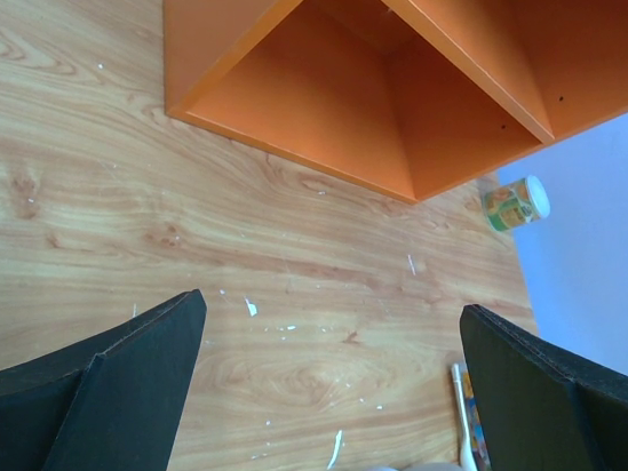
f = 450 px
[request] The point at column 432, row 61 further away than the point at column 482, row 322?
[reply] yes
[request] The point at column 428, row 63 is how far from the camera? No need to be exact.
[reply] roughly 59 centimeters
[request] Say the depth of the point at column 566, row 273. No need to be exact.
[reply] roughly 80 centimeters
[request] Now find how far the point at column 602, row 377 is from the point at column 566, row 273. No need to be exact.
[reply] roughly 83 centimeters
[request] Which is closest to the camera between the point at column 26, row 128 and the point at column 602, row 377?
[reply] the point at column 602, row 377
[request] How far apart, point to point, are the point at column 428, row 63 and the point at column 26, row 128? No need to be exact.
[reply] roughly 48 centimeters
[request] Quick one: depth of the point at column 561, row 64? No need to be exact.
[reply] roughly 46 centimeters
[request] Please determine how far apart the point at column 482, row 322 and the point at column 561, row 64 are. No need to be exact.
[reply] roughly 45 centimeters
